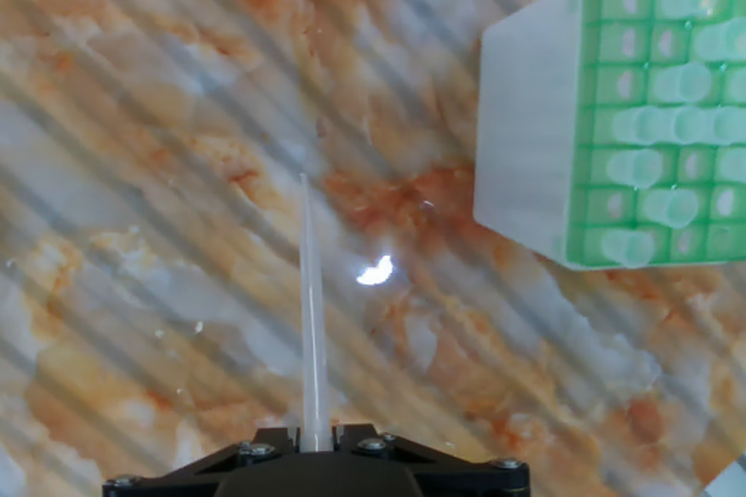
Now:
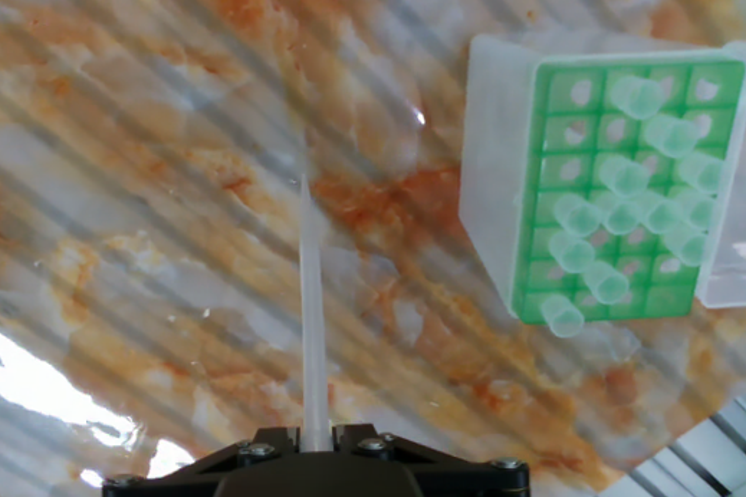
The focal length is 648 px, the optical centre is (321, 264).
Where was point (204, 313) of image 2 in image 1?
[197, 328]
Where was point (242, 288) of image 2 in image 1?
[241, 297]
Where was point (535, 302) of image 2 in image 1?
[594, 242]
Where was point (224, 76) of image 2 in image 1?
[236, 59]
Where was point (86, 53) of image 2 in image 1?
[94, 28]
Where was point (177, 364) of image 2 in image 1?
[160, 392]
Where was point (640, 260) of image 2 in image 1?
[697, 194]
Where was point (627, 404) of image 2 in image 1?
[652, 443]
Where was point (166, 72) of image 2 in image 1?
[176, 51]
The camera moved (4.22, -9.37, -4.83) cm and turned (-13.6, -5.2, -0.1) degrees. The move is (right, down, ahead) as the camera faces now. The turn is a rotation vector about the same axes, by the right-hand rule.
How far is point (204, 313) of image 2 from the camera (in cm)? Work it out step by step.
Same point in image 1: (197, 328)
Lens distortion: small
With the camera's turn undone = (197, 328) rotated by (13.6, 5.2, 0.1) degrees = (257, 173)
Disparity in y = 173 - 313 = -140 px
Pixels from centre = 173 - 264 = -91 px
Depth = (focal length * move down - pixels from centre * move ahead) / disparity = (648 * (-9.37) - (-91) * (-4.83)) / (-140) = (-6071.76 - 439.53) / (-140) = -6511.29 / (-140) = 46.5 cm
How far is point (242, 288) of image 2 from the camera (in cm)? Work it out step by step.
Same point in image 1: (241, 297)
Lens distortion: small
With the camera's turn undone = (241, 297) rotated by (13.6, 5.2, 0.1) degrees = (300, 142)
Disparity in y = 142 - 288 = -146 px
Pixels from centre = 142 - 264 = -122 px
Depth = (focal length * move down - pixels from centre * move ahead) / disparity = (648 * (-9.37) - (-122) * (-4.83)) / (-146) = (-6071.76 - 589.26) / (-146) = -6661.02 / (-146) = 45.6 cm
